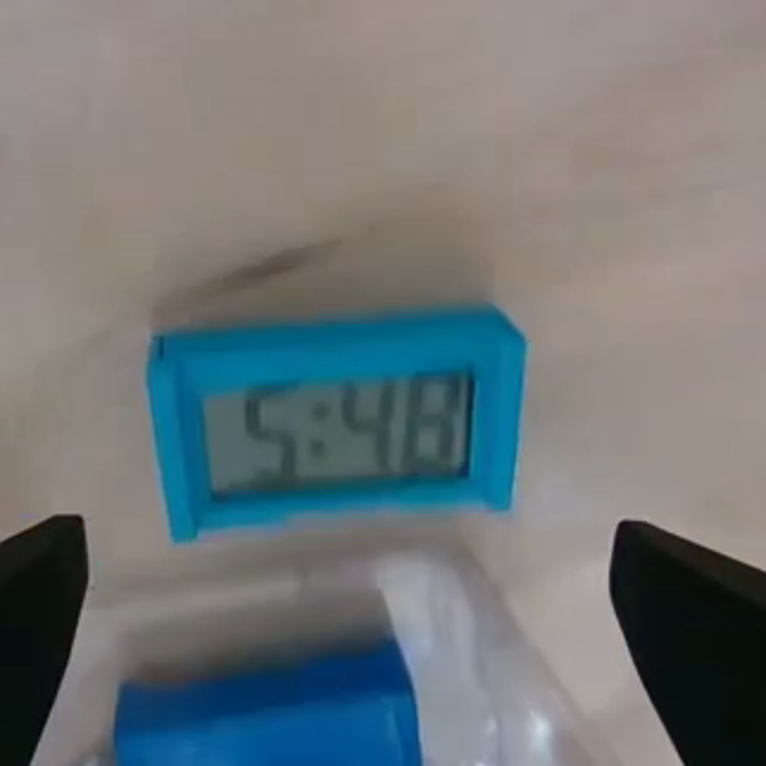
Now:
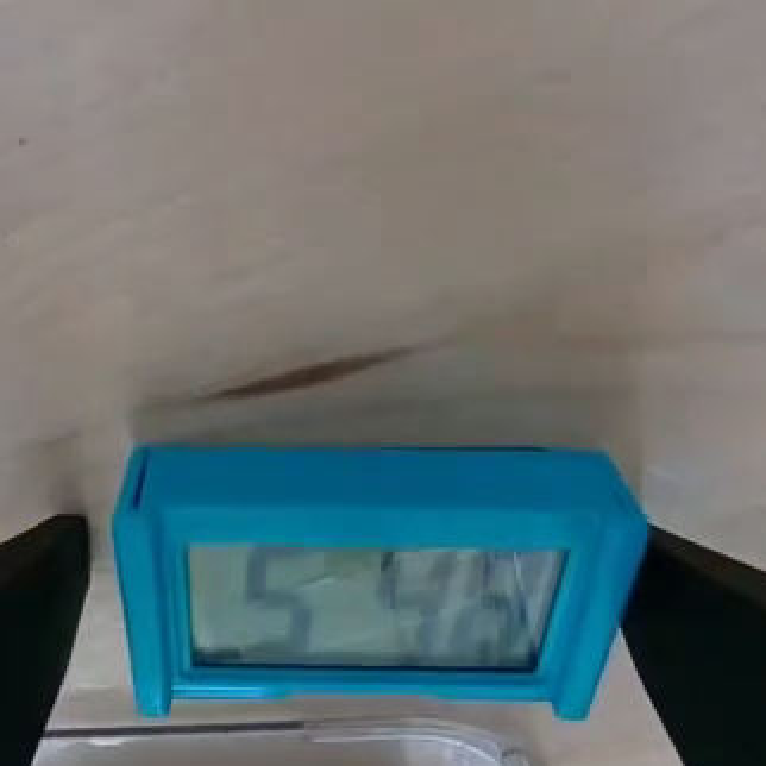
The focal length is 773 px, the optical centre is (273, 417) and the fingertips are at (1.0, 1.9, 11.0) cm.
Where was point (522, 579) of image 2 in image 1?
[446, 399]
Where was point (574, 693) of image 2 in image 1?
[498, 487]
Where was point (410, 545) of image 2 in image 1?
[361, 376]
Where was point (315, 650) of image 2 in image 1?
[301, 476]
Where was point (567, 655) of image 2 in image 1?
[487, 456]
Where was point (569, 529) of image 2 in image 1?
[472, 344]
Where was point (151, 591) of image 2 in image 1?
[177, 437]
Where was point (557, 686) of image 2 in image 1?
[485, 484]
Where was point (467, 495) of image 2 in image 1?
[396, 338]
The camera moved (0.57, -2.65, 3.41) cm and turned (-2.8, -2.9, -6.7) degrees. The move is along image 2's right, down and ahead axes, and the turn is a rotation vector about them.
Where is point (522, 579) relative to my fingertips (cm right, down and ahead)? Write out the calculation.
Match in image 1: (446, 399)
Lens distortion: small
Corrected for the turn = (446, 399) rotated by (2.8, 2.9, 6.7) degrees = (491, 384)
Shift in y = 384 - 579 = -195 px
Pixels from centre = 384 - 417 = -33 px
Depth = (focal length * move down - pixels from centre * move ahead) / shift = (773 * (-2.65) - (-33) * 3.41) / (-195) = (-2048.45 - (-112.53)) / (-195) = -1935.92 / (-195) = 9.9 cm
Right of the camera = (x - centre x) * depth / focal length = (522 - 273) * 9.9 / 773 = 3.2 cm
Down from the camera = (y - centre y) * depth / focal length = (579 - 417) * 9.9 / 773 = 2.1 cm
Offset = (right, down, depth) - fingertips = (3.2, 2.1, 9.9) - (1.0, 1.9, 11.0) = (2.2, 0.2, -1.1) cm
Between the fingers? maybe
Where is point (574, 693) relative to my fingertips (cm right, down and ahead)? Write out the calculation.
Match in image 1: (498, 487)
Lens distortion: small
Corrected for the turn = (498, 487) rotated by (2.8, 2.9, 6.7) degrees = (532, 478)
Shift in y = 478 - 693 = -215 px
Pixels from centre = 478 - 417 = 61 px
Depth = (focal length * move down - pixels from centre * move ahead) / shift = (773 * (-2.65) - 61 * 3.41) / (-215) = (-2048.45 - 208.01) / (-215) = -2256.46 / (-215) = 10.5 cm
Right of the camera = (x - centre x) * depth / focal length = (574 - 273) * 10.5 / 773 = 4.1 cm
Down from the camera = (y - centre y) * depth / focal length = (693 - 417) * 10.5 / 773 = 3.7 cm
Offset = (right, down, depth) - fingertips = (4.1, 3.7, 10.5) - (1.0, 1.9, 11.0) = (3.1, 1.8, -0.5) cm
Between the fingers? maybe
